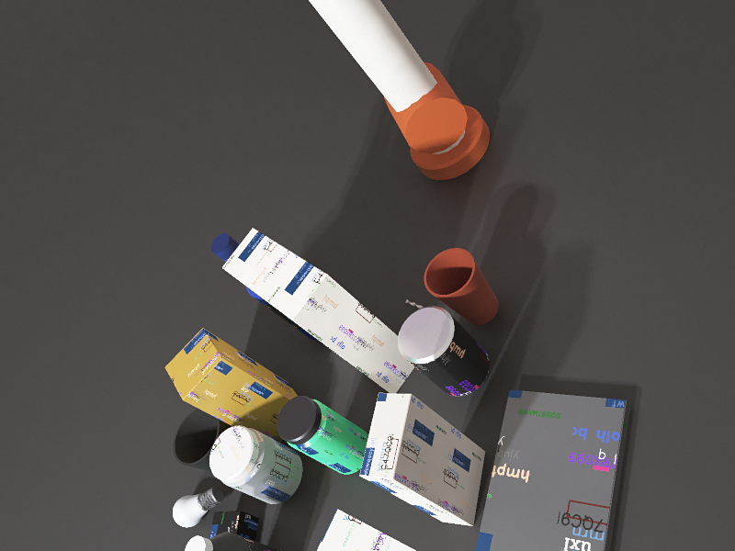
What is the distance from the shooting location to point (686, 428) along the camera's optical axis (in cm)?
76.2

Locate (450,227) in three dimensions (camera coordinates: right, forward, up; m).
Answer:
(0.120, 1.067, 0.070)

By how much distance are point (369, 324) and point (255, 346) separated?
12.72 inches

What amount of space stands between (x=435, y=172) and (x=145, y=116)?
0.915 m

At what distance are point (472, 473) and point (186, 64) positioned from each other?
1.295 meters

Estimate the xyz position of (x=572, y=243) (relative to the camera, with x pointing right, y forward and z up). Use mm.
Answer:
(262, 945, 40)

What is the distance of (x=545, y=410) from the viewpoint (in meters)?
0.834

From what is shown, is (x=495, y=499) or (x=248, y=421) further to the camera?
(x=248, y=421)

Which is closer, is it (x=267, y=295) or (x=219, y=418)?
(x=267, y=295)

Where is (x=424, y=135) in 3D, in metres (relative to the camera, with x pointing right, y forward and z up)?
(0.081, 1.043, 0.198)

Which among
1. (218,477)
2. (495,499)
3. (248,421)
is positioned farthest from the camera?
(248,421)

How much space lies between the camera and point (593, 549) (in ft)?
2.409

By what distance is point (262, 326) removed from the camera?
1.172 metres

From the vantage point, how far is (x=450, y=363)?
0.854 metres

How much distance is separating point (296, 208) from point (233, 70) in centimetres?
51.6

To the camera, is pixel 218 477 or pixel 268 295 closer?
pixel 268 295

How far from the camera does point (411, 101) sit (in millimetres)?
1016

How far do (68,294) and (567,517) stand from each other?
114.1 centimetres

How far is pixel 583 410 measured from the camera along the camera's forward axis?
81.0cm

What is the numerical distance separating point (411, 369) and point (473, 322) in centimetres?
10.3

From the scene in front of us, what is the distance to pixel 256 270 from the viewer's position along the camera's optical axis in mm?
884

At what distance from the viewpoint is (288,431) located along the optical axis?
86.8 cm

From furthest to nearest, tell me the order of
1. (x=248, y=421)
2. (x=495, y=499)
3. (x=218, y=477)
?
1. (x=248, y=421)
2. (x=218, y=477)
3. (x=495, y=499)
